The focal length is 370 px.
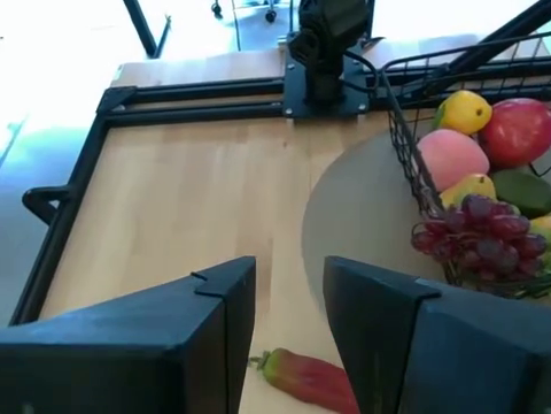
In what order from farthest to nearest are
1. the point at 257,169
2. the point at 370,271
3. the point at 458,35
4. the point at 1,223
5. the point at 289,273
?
1. the point at 1,223
2. the point at 458,35
3. the point at 257,169
4. the point at 289,273
5. the point at 370,271

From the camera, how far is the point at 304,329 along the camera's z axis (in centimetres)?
41.3

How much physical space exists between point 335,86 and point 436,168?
0.195 meters

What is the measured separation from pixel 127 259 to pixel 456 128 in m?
0.446

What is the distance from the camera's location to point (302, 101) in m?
0.567

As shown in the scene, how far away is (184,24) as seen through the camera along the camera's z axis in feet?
7.768

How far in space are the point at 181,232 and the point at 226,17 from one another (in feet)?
7.300

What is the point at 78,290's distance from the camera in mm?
466

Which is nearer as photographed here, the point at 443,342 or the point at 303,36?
the point at 443,342

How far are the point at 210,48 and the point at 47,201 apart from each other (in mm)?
1889

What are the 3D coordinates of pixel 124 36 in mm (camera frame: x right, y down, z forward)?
(-1041, -1174, 2507)

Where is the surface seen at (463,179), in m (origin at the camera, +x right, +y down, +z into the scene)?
(0.197, -0.028, 0.399)

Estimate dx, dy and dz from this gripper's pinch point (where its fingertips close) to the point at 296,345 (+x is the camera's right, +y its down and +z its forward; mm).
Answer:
(18, 131, 295)

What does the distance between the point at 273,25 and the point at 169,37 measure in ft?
2.169

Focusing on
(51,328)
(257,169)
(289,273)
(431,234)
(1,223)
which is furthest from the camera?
(1,223)

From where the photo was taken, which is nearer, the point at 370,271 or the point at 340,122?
the point at 370,271

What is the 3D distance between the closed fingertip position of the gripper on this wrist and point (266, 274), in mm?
349

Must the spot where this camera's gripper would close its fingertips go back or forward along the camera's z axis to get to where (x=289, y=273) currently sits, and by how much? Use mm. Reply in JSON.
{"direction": "forward", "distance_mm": 341}

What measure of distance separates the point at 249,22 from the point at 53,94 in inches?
50.91

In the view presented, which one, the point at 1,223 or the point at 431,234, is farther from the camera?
the point at 1,223

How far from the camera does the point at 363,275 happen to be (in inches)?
3.28

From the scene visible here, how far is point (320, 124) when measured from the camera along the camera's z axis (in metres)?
0.578

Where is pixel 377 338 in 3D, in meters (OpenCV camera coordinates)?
(0.020, 0.026, 0.073)

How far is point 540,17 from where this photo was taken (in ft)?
1.405

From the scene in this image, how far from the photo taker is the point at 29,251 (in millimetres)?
1584

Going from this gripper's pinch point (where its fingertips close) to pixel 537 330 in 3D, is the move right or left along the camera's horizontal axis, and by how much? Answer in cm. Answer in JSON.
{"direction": "right", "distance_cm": 2.9}

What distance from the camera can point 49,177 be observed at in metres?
1.832
